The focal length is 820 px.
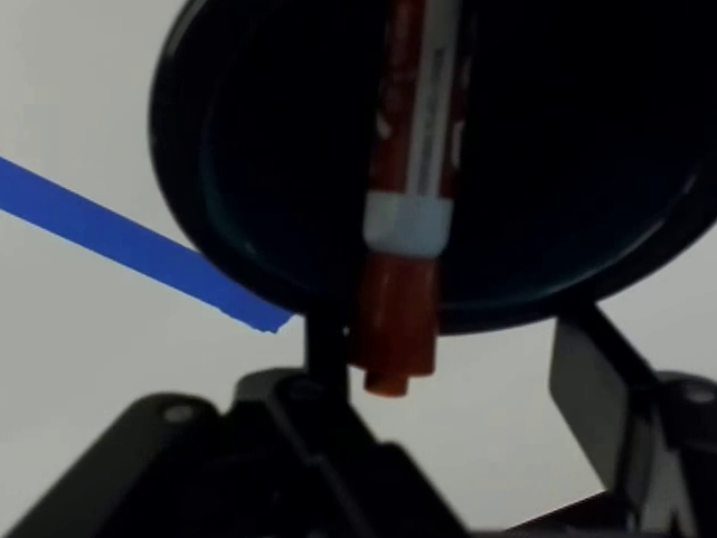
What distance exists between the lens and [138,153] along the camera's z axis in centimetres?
26.2

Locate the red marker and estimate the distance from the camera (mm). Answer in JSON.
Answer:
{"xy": [404, 223], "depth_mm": 156}

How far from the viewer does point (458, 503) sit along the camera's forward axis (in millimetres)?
477

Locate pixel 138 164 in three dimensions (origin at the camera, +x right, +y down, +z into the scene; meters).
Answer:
(-0.073, -0.034, 0.266)

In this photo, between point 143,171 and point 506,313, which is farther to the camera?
point 143,171

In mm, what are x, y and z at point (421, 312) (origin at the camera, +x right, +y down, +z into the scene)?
(12, 8, 161)

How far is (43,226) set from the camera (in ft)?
0.938

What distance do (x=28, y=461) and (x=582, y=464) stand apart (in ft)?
0.960

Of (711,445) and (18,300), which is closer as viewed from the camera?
(711,445)

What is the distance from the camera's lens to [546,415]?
40.3 centimetres

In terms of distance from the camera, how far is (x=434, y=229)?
0.157 meters

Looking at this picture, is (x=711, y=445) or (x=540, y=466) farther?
(x=540, y=466)

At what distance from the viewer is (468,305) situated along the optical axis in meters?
0.170

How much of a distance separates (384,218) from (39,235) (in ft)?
0.591

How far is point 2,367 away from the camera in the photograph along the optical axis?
14.01 inches

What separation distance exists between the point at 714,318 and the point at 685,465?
26.3 cm

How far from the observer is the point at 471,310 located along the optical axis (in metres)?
0.170

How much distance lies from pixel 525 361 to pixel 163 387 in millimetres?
163
